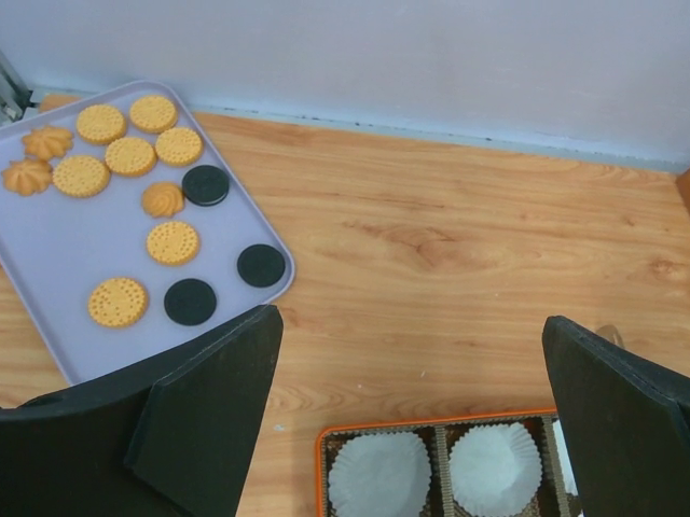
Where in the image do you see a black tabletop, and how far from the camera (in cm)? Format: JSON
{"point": null, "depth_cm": null}

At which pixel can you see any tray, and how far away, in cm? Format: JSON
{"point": [64, 312], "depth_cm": 42.1}

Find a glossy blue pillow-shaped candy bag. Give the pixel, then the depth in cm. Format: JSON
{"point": null, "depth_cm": null}

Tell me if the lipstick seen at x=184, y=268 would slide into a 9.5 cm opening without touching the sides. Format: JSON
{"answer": null}

